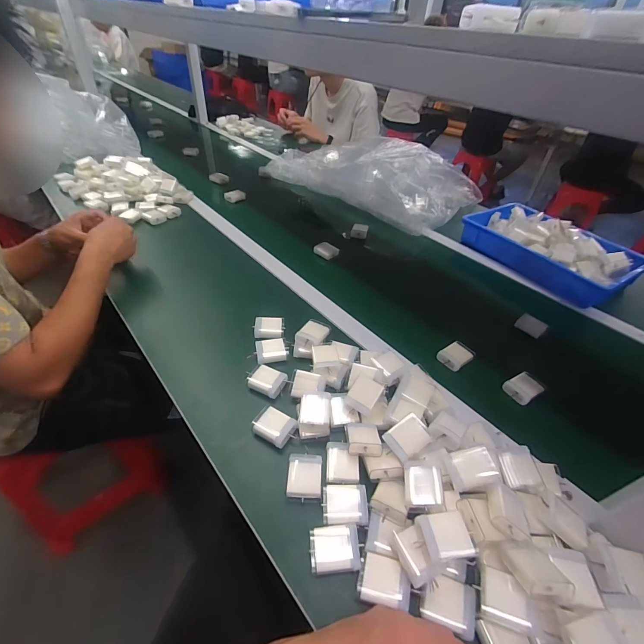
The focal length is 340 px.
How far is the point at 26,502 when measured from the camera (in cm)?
81.3

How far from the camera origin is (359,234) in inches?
35.74

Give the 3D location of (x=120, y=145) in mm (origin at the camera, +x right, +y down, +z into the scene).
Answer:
(-698, -613, 1193)

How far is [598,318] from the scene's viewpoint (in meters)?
0.71

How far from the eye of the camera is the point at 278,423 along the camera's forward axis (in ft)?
1.49

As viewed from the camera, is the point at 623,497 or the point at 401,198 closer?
the point at 623,497

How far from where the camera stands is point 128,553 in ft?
2.95

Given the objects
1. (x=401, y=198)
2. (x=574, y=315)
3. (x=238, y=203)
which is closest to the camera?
(x=574, y=315)

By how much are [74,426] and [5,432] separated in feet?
0.46

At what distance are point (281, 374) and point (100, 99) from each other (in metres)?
1.39

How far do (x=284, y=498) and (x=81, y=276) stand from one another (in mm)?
527

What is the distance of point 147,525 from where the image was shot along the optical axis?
36.38 inches

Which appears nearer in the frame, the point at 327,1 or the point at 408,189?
the point at 327,1

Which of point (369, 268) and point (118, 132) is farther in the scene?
point (118, 132)

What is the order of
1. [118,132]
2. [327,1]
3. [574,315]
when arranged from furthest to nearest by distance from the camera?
[118,132], [574,315], [327,1]

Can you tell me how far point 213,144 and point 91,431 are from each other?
1.56 m

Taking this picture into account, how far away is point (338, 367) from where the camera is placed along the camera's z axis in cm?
51.3

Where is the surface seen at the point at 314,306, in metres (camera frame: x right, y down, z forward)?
(-0.013, -0.030, 0.673)

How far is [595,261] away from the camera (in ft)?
2.57

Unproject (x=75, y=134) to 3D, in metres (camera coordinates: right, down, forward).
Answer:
(-0.826, -0.629, 1.154)

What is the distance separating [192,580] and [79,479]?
1028 millimetres

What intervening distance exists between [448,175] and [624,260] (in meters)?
0.57

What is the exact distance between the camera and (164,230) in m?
0.87
